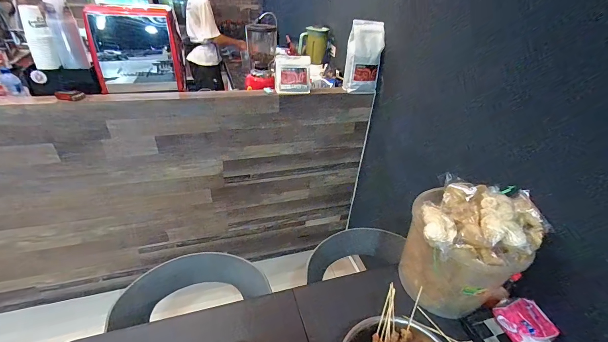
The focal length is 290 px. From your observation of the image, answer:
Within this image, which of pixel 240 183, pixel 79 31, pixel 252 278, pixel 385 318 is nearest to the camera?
pixel 385 318

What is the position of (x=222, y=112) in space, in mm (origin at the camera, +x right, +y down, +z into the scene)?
(-348, -252, 1241)

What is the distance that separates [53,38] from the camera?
1050mm

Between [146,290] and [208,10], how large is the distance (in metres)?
2.179

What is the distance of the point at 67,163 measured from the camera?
3.882 feet

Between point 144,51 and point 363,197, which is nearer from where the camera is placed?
point 144,51

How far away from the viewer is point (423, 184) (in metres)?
1.311

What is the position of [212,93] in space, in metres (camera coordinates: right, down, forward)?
(-0.381, -0.323, 1.199)

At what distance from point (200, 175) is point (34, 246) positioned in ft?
2.766

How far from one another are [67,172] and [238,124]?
0.738 m

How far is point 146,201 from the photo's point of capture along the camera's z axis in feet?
4.508

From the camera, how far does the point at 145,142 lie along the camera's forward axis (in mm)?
1205

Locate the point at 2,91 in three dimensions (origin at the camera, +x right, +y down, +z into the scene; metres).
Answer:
(-1.344, -0.353, 1.291)

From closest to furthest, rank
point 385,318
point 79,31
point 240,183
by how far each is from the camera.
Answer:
point 385,318 → point 79,31 → point 240,183

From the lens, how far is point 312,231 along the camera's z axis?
69.55 inches

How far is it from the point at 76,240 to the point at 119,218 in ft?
0.808

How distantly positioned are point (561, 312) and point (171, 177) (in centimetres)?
142.4

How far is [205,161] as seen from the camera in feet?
4.435

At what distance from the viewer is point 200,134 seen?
4.191 feet

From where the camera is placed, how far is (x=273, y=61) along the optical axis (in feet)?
4.302

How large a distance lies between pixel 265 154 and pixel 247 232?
19.37 inches

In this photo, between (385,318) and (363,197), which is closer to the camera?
(385,318)

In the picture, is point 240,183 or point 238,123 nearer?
point 238,123
